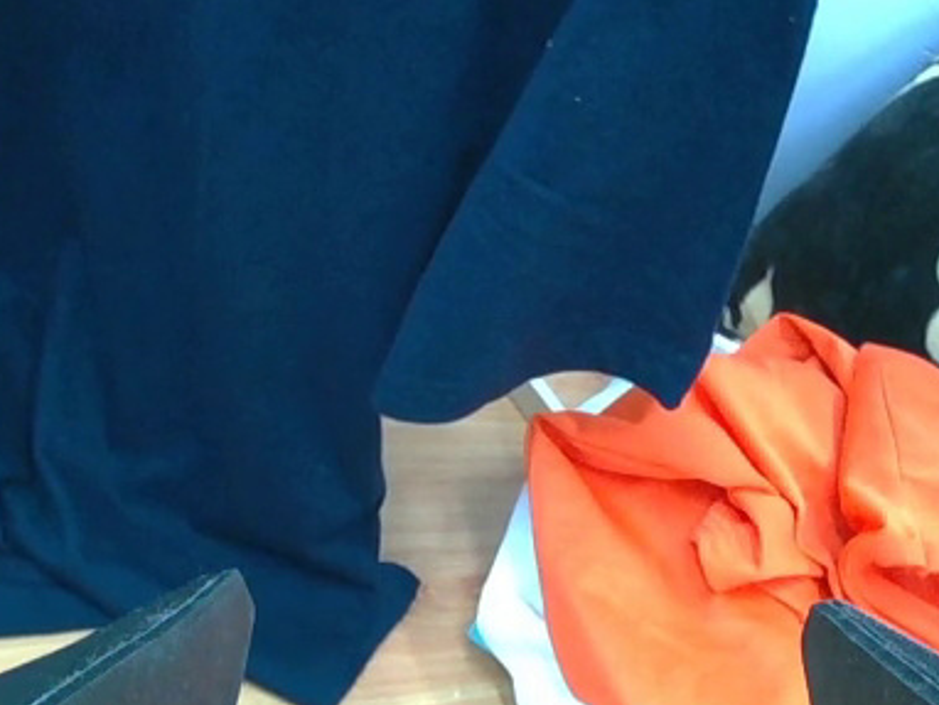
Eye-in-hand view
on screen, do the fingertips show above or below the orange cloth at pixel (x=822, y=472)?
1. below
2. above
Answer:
1
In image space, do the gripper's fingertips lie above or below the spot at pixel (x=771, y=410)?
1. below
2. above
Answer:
1
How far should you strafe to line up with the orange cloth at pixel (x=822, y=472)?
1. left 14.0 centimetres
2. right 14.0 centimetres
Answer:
2
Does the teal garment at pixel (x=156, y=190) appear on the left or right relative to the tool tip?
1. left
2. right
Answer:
1
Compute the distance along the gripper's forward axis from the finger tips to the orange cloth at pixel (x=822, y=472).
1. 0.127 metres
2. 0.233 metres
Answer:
2
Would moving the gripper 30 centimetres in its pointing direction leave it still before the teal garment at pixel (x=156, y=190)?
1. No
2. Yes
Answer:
1
